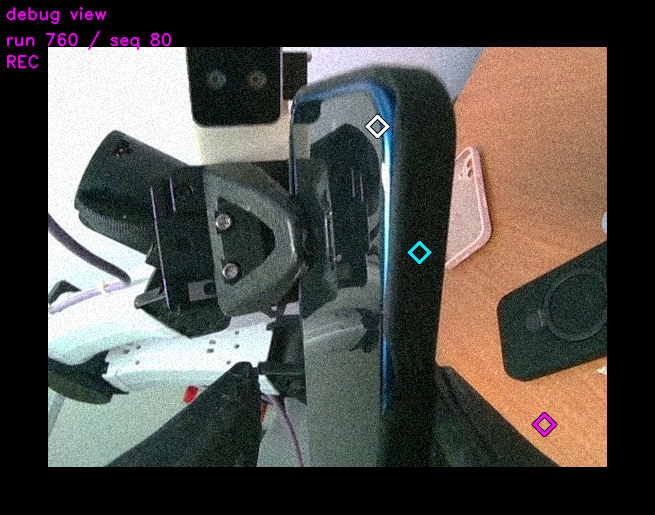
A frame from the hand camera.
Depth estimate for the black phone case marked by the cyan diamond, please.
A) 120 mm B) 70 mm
B

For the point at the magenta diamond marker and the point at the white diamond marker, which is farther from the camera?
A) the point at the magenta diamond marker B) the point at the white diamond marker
A

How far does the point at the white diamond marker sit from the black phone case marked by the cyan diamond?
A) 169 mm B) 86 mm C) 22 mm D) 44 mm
C

